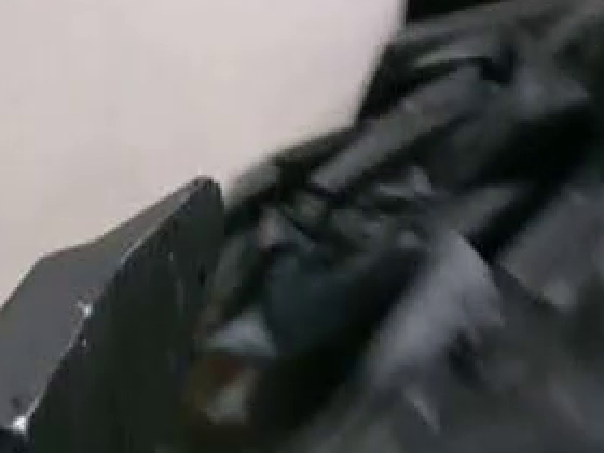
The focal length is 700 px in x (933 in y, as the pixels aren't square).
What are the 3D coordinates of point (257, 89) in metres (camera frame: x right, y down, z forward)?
(-0.026, -0.065, 0.457)

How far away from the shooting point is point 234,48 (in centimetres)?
46.3

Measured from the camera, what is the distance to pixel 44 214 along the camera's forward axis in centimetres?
56.2

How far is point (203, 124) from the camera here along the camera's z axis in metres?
0.481

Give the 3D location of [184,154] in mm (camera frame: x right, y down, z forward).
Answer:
(-76, -37, 491)

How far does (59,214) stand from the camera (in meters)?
0.555

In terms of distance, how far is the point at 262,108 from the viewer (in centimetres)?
45.7

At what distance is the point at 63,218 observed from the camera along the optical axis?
1.814 feet

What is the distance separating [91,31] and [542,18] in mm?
324

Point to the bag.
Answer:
(579,316)

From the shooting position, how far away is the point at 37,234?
56.8cm

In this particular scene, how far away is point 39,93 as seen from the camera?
0.552 m
